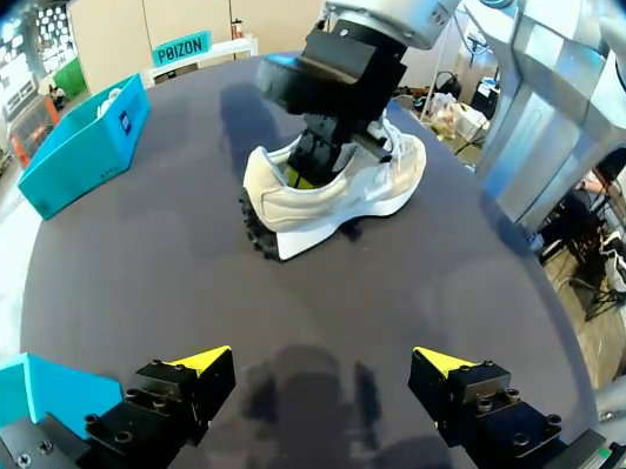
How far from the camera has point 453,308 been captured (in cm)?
25.5

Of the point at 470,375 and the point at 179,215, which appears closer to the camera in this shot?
the point at 470,375

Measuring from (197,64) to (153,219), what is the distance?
1758 mm

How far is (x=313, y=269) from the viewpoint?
0.931 feet

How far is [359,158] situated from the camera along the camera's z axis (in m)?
0.248

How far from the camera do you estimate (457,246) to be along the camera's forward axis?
30.7 cm

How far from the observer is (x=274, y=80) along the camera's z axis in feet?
0.447

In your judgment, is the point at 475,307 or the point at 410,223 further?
the point at 410,223

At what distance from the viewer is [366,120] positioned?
0.645 ft

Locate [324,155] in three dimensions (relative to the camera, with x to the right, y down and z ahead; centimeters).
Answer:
(1.0, -7.5, 22.9)

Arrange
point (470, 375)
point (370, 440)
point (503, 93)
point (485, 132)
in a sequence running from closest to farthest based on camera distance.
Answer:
1. point (470, 375)
2. point (370, 440)
3. point (503, 93)
4. point (485, 132)

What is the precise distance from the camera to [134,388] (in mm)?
53

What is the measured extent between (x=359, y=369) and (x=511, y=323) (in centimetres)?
22.2

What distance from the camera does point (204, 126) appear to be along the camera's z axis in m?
0.480

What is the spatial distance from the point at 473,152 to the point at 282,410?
7.703 ft

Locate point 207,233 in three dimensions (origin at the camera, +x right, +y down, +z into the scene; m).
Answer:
(-0.141, -0.004, 0.312)

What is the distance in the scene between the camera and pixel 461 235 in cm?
31.8

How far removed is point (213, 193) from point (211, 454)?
1.129 ft

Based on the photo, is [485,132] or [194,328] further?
[485,132]

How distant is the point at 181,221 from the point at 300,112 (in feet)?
0.841

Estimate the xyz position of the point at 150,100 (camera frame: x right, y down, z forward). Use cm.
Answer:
(-57.0, -48.4, 64.0)

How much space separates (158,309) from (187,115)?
1.628 ft

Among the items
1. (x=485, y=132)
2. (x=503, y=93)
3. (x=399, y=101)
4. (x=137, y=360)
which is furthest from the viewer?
(x=399, y=101)
